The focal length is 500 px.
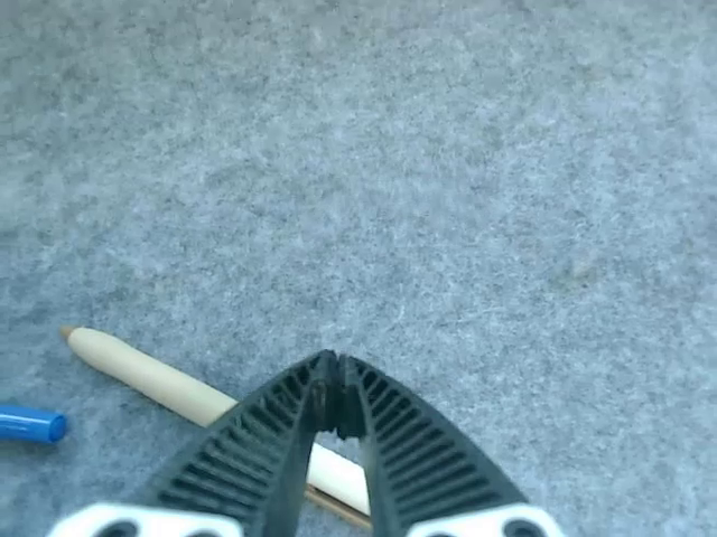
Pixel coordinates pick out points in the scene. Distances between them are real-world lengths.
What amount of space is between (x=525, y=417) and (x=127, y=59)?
0.214 m

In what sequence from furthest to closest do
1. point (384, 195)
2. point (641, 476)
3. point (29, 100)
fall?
1. point (29, 100)
2. point (384, 195)
3. point (641, 476)

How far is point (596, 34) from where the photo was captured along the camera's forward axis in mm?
226

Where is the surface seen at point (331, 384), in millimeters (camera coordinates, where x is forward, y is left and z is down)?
(113, 9, 26)

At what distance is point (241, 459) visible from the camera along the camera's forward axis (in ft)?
0.281

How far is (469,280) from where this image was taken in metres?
0.175

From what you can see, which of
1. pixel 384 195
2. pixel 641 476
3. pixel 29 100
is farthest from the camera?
pixel 29 100

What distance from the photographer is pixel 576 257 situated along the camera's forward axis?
179 mm

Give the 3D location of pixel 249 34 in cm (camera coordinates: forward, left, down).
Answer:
(22.4, 5.4, -10.4)

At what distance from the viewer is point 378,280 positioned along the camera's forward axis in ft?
0.572

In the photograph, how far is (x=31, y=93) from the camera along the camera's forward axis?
0.692 ft

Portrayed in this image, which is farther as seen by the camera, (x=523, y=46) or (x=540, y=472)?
(x=523, y=46)

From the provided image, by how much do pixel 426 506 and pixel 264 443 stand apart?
0.031 metres

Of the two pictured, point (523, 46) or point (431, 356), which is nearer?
point (431, 356)

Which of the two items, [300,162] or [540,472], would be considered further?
[300,162]

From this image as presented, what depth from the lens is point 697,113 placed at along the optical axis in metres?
0.206

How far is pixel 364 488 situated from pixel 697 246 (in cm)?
14.3

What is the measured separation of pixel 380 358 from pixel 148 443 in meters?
0.075

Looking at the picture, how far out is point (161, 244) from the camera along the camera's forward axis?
0.179 meters

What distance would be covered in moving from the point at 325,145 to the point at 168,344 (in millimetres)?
94

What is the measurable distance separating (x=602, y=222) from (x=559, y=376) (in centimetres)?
6.1

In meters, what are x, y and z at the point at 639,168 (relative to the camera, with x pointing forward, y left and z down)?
(0.195, -0.103, -0.039)

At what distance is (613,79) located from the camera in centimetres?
21.4
